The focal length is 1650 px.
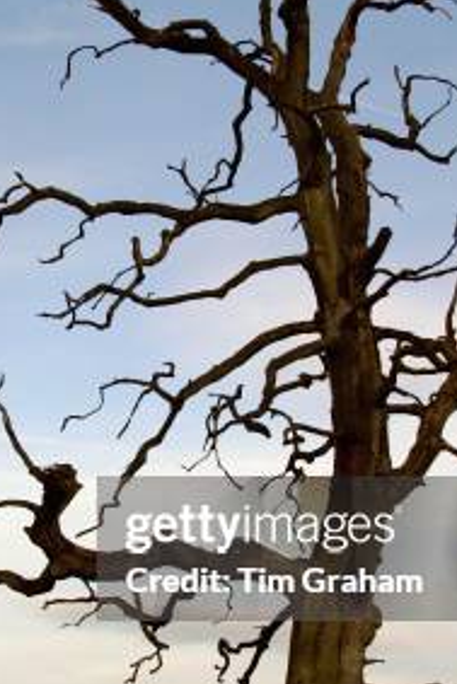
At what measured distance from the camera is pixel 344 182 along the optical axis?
784 inches

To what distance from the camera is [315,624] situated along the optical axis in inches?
706

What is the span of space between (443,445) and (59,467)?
460 centimetres

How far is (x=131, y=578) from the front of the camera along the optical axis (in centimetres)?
1782

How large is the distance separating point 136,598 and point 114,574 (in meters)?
0.42

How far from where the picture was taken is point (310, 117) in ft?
64.6

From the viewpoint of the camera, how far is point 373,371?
62.4ft

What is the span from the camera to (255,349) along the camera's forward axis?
1909 centimetres

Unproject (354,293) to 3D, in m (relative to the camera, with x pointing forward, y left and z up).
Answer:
(18.79, -1.43, 0.55)

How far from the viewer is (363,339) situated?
19023mm

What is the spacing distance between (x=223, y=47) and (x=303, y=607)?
22.9 ft

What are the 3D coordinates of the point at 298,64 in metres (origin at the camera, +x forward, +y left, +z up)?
(20.39, -0.87, 3.46)

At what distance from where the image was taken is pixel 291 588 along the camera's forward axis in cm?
1805

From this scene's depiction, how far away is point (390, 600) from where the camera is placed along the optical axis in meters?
19.1

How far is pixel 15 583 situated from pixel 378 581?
13.2 feet

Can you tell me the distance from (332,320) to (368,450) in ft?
5.03

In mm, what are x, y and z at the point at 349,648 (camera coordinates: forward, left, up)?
(17898, -1306, -3318)

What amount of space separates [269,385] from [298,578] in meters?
2.29
